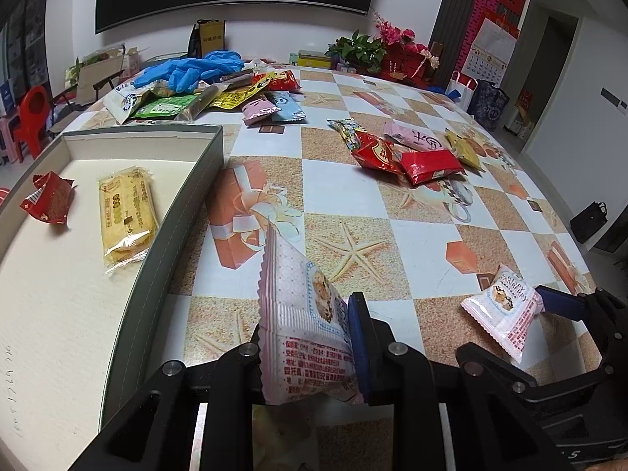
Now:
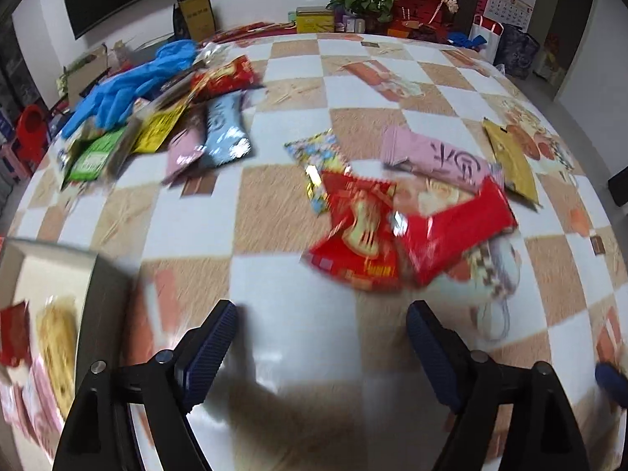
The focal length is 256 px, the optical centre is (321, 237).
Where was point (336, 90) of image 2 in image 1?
[350, 103]
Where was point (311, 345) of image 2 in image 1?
[356, 199]
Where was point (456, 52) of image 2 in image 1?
[431, 95]
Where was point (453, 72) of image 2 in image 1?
[427, 106]
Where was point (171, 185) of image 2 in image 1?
[249, 126]
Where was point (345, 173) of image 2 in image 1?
[367, 133]
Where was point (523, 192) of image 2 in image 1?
[470, 160]
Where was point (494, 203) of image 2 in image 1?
[450, 157]
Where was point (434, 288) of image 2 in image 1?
[420, 190]
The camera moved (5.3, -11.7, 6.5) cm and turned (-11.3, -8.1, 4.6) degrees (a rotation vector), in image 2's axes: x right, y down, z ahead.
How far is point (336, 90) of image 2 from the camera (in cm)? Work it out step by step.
Match in image 1: (350, 103)
Lens distortion: too large to triangulate
Depth by eye ≈ 20.8 cm
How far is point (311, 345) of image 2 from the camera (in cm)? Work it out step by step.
Match in image 1: (356, 199)
Lens distortion: too large to triangulate
Depth by eye ≈ 10.9 cm
